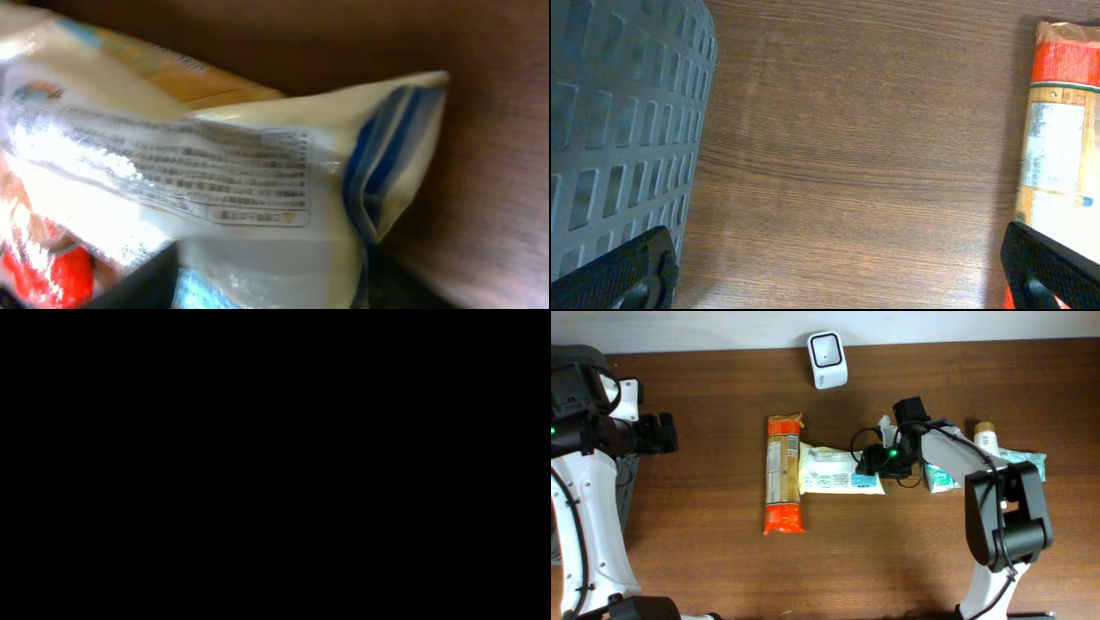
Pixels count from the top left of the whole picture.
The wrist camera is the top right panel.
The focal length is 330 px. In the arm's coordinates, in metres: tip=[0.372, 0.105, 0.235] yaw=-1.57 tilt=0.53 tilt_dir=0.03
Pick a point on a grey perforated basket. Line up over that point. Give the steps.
Grey perforated basket: at (594, 93)
Going straight down, the gripper lands at: (843, 175)
Offset right in the picture ≈ -0.125 m
Offset up in the picture ≈ 0.054 m
Picture right, in the arm's axes = (cos(yaw), sin(yaw)) = (cos(-1.57), sin(-1.57)) = (0.001, -1.000)
Picture up, in the arm's axes = (-sin(yaw), cos(yaw)) = (1.000, 0.001)
Move = offset right × picture right + offset up × picture up = -0.125 × (0.001, -1.000) + 0.054 × (1.000, 0.001) = (0.054, 0.125) m
New position = tip + move = (0.372, 0.105) + (0.054, 0.125) = (0.426, 0.230) m
Length of the move = √(0.054² + 0.125²) = 0.136 m
Lined up already (within 0.02 m)? 0.136 ≥ 0.02, so no
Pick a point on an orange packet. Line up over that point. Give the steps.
Orange packet: at (1075, 135)
Going straight down, the gripper lands at: (843, 175)
Offset right in the picture ≈ 0.216 m
Offset up in the picture ≈ 0.043 m
Picture right, in the arm's axes = (cos(yaw), sin(yaw)) = (cos(-1.57), sin(-1.57)) = (0.001, -1.000)
Picture up, in the arm's axes = (-sin(yaw), cos(yaw)) = (1.000, 0.001)
Move = offset right × picture right + offset up × picture up = 0.216 × (0.001, -1.000) + 0.043 × (1.000, 0.001) = (0.043, -0.216) m
New position = tip + move = (0.372, 0.105) + (0.043, -0.216) = (0.415, -0.111) m
Length of the move = √(0.043² + (-0.216)²) = 0.220 m
Lined up already (within 0.02 m)? 0.220 ≥ 0.02, so no
